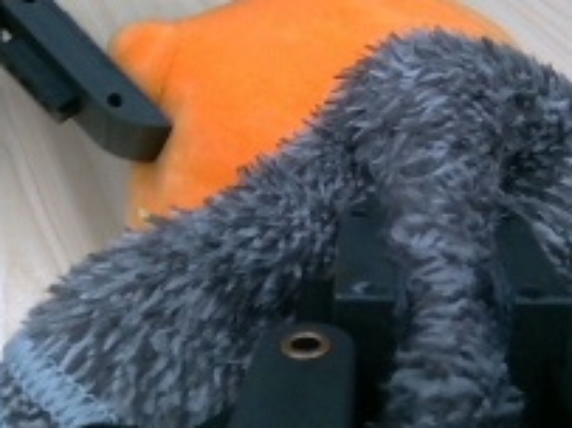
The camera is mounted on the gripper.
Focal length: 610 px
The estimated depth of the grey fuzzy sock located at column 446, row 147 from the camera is 87 millimetres.
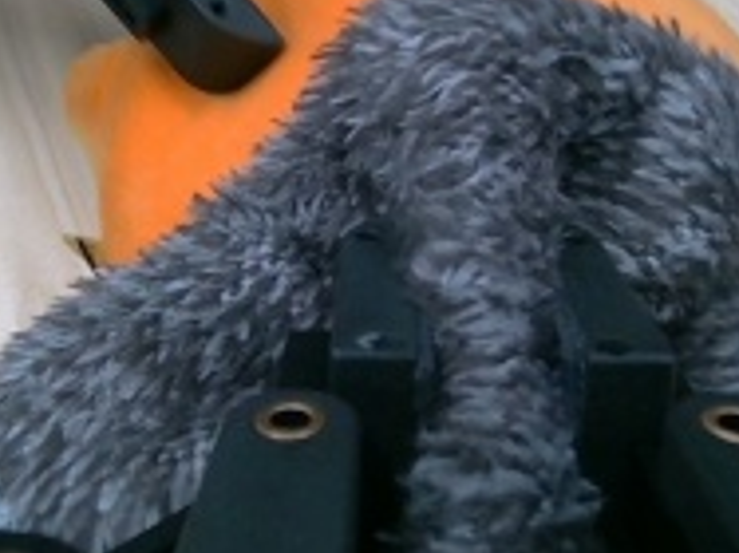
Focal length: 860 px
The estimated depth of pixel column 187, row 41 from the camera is 134 millimetres.
